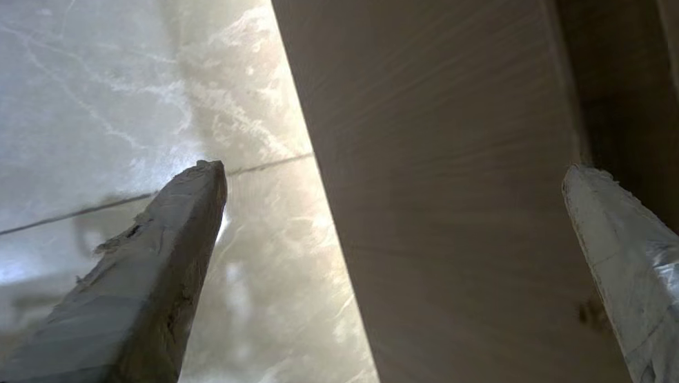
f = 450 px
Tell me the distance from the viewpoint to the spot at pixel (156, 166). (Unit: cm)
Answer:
50 centimeters
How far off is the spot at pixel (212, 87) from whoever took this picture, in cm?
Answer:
52 centimeters
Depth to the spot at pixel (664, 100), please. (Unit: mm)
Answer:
120 millimeters
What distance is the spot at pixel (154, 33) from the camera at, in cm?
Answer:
51 centimeters
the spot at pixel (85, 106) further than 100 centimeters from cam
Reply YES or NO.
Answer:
NO
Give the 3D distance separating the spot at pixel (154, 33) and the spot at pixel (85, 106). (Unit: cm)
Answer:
11 centimeters
